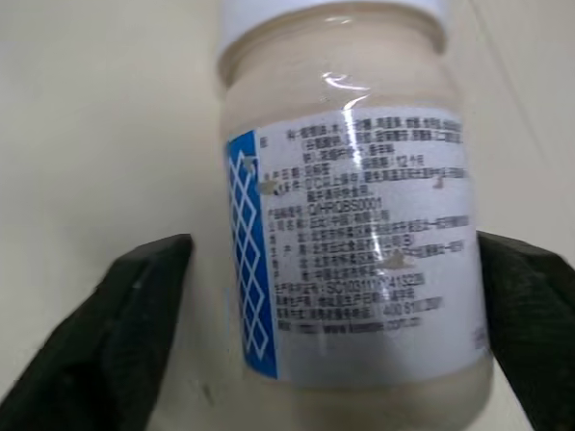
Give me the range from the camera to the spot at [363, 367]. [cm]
6.9 cm.
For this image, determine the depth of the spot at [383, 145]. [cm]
6.9 cm.
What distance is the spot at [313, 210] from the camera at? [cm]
7.0 cm.
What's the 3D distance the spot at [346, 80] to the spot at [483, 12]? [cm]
15.3 cm.
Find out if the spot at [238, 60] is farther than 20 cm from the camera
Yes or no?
No.
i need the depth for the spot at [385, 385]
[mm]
69 mm.
